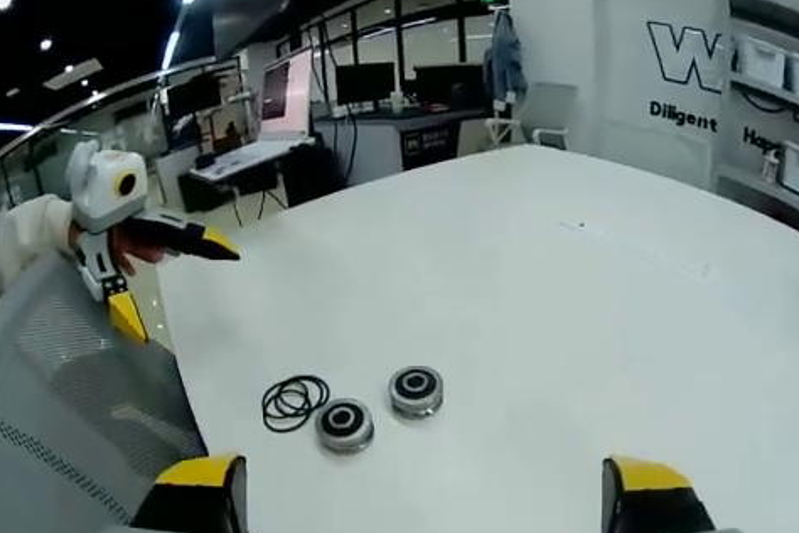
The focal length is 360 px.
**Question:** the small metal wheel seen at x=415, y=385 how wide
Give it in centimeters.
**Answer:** Looks like 3.9 centimeters.

